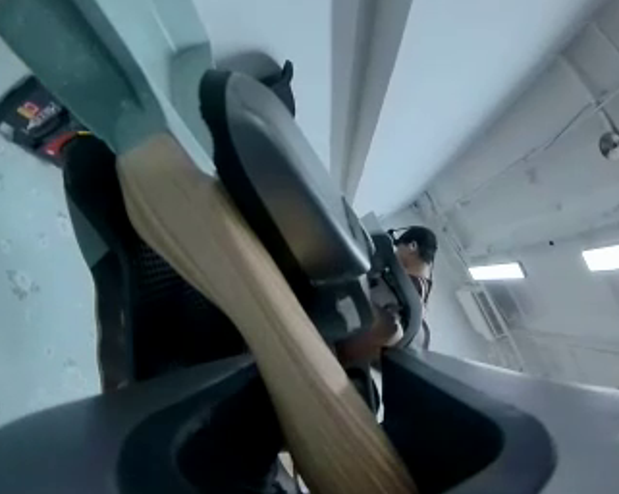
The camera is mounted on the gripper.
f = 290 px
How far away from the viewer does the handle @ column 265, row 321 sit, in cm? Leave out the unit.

7.8

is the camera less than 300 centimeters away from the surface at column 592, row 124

Yep.

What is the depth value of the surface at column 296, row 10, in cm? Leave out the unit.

60.9

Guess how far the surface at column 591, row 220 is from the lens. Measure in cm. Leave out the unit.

195.8

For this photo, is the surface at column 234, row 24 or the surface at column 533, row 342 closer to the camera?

surface at column 234, row 24

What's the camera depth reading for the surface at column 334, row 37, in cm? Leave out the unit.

76.2

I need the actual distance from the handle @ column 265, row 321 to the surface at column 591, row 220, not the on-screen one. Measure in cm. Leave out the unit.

316.0

